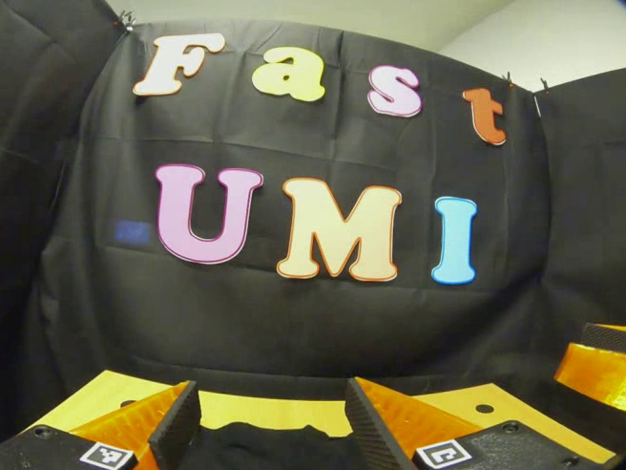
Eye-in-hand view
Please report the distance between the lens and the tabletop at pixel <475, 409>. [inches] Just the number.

19.3

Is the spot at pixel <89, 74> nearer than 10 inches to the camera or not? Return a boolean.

False

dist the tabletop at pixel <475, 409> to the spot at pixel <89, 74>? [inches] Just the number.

59.1

